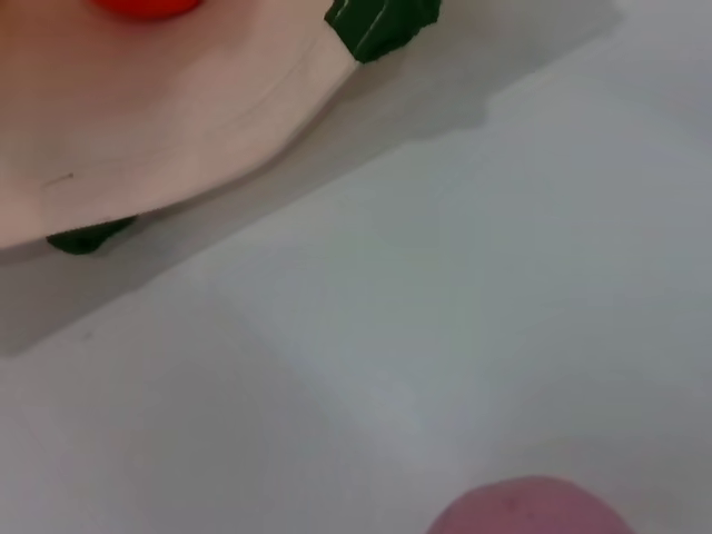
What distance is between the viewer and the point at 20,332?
290 mm

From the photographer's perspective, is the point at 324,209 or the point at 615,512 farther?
the point at 324,209

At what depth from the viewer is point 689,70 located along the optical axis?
0.840 ft

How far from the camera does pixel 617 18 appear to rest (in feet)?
0.90

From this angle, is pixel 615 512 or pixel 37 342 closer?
pixel 615 512

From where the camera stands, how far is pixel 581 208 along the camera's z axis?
9.71 inches

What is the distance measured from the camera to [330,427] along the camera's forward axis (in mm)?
240

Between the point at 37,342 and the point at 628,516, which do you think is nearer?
the point at 628,516

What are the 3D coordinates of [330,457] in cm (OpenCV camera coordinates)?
(-1.1, 6.6, 23.5)

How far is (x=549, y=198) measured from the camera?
251mm

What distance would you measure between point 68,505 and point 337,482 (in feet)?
0.34

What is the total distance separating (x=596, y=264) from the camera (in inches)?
9.36

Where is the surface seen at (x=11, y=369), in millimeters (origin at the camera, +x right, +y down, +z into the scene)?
(-147, 42, 284)

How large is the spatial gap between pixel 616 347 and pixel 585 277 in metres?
0.03

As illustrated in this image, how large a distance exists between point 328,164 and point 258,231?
4.1 cm

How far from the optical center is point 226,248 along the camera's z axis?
0.916 ft

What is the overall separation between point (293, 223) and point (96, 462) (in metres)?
0.12

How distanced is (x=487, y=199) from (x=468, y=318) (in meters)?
0.05

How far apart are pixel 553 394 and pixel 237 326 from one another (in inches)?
4.76

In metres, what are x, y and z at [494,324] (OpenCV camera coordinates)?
(0.046, 0.020, 0.239)

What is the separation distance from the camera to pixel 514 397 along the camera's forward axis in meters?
0.23
